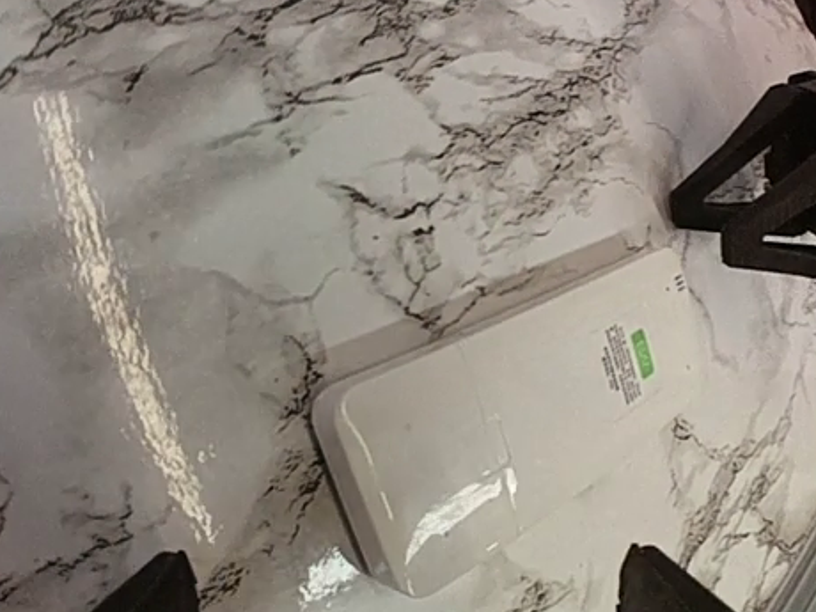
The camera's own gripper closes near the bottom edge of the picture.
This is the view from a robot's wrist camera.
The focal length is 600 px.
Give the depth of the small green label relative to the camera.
6.9 in
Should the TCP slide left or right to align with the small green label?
right
